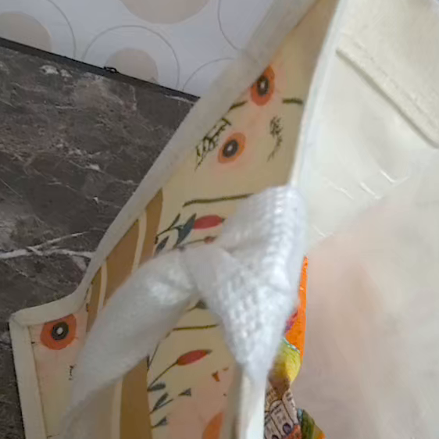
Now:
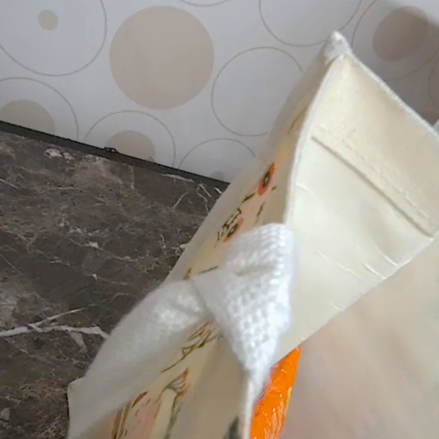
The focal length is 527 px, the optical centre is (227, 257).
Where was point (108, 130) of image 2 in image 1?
[107, 46]
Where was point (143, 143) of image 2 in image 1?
[145, 62]
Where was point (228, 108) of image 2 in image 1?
[236, 23]
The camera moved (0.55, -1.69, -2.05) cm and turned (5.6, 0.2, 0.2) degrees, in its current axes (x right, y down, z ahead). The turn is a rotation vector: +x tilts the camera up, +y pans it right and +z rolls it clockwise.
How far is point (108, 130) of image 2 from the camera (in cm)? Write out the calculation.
Same point in image 1: (107, 46)
Lens distortion: small, but non-square pixels can throw off triangulation
Depth by eye ≈ 57.4 cm
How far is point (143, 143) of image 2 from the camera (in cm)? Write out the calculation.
Same point in image 1: (145, 62)
Lens distortion: small, but non-square pixels can throw off triangulation
Depth by eye ≈ 59.5 cm
